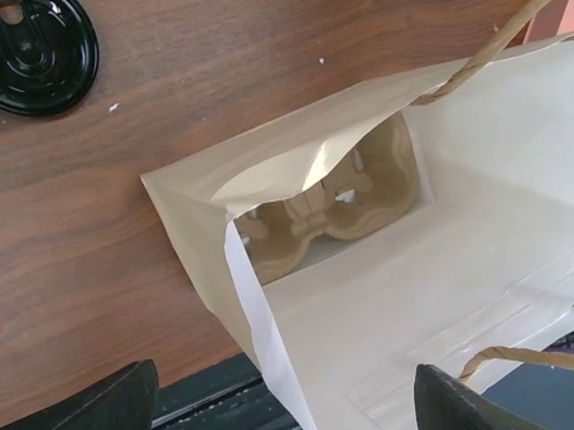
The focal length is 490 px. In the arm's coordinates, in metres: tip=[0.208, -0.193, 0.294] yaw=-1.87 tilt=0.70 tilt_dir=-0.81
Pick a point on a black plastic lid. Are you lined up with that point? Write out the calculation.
Black plastic lid: at (32, 66)
Going straight down, the gripper lands at: (263, 346)
Gap right in the picture ≈ -0.083 m
Gap up in the picture ≈ 0.124 m
Picture right, in the arm's axes = (cos(yaw), sin(yaw)) = (cos(-1.87), sin(-1.87)) = (-0.295, -0.956)
Picture up, in the arm's axes = (-sin(yaw), cos(yaw)) = (0.956, -0.295)
Move = gap right × picture right + gap up × picture up = -0.083 × (-0.295, -0.956) + 0.124 × (0.956, -0.295) = (0.143, 0.043) m
New position = tip + move = (0.208, -0.193) + (0.143, 0.043) = (0.351, -0.150) m
Length of the move = √(0.143² + 0.043²) = 0.149 m
Lined up (within 0.02 m)? 0.149 ≥ 0.02, so no
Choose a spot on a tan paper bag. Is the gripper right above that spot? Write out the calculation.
Tan paper bag: at (559, 201)
Going straight down, the gripper lands at: (263, 346)
Gap right in the picture ≈ 0.208 m
Gap up in the picture ≈ 0.040 m
Picture right, in the arm's axes = (cos(yaw), sin(yaw)) = (cos(-1.87), sin(-1.87)) = (-0.295, -0.956)
Picture up, in the arm's axes = (-sin(yaw), cos(yaw)) = (0.956, -0.295)
Move = gap right × picture right + gap up × picture up = 0.208 × (-0.295, -0.956) + 0.040 × (0.956, -0.295) = (-0.023, -0.211) m
New position = tip + move = (0.208, -0.193) + (-0.023, -0.211) = (0.185, -0.404) m
Length of the move = √((-0.023)² + (-0.211)²) = 0.212 m
Lined up (within 0.02 m)? 0.212 ≥ 0.02, so no
